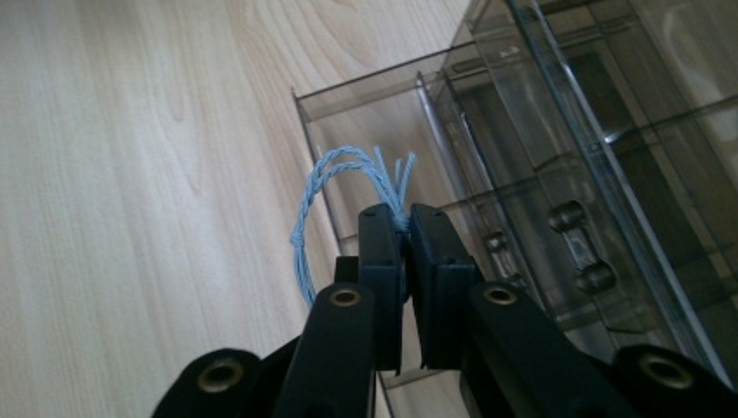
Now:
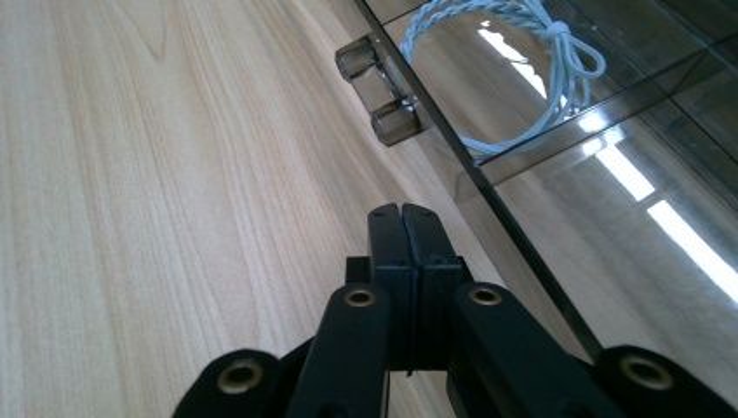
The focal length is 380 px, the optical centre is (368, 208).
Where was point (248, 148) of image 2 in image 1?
[261, 288]
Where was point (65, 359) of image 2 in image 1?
out of view
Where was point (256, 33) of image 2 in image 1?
[272, 182]
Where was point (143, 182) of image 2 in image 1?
[188, 303]
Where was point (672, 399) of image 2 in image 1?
on the gripper
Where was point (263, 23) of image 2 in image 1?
[278, 172]
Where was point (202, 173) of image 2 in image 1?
[229, 303]
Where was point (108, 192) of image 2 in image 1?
[163, 308]
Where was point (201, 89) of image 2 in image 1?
[229, 229]
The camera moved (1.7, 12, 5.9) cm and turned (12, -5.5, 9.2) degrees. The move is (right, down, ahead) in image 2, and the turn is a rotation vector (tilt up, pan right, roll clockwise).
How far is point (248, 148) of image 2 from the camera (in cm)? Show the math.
In image 1: (261, 288)
Lens distortion: small
Corrected for the turn = (261, 288) rotated by (-12, 5.5, -9.2) degrees = (314, 388)
Parallax in y = 388 - 148 = 240 px
Pixels from centre = 388 - 208 = 180 px
Depth = (focal length × move down - pixels from centre × move ahead) / parallax = (380 × 12 - 180 × 5.9) / 240 = (4560 - 1062) / 240 = 3498 / 240 = 14.6 cm
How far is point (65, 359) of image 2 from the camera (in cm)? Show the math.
In image 1: out of view, so can't triangulate
Depth by eye ≈ 11.6 cm
